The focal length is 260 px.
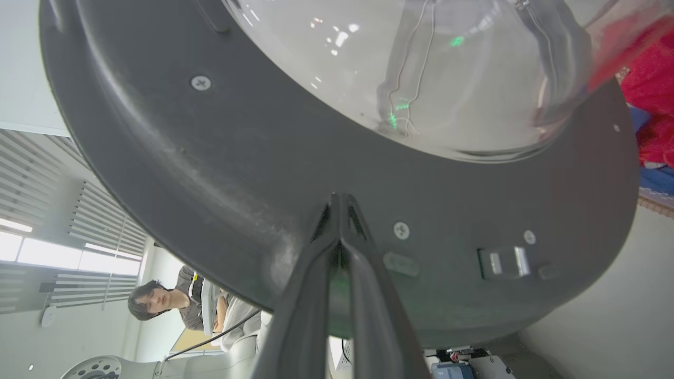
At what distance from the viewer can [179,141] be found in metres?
0.100

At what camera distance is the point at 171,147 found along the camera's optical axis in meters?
0.099

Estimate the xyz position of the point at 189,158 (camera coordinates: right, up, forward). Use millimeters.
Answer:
(-56, 10, 99)

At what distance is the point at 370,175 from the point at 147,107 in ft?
0.331

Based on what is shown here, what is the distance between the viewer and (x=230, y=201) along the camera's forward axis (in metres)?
0.099

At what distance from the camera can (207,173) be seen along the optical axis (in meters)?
0.099

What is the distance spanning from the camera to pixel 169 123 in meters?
0.102

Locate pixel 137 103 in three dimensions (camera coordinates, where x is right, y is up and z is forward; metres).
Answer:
(-0.080, 0.033, 0.103)

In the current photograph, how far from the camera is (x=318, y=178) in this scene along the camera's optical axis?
4.71 inches

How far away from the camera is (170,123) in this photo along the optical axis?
102 millimetres

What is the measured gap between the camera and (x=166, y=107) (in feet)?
0.342

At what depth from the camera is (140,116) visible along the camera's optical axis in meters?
0.101

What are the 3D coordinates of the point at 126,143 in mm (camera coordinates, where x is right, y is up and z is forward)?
(-86, 17, 104)
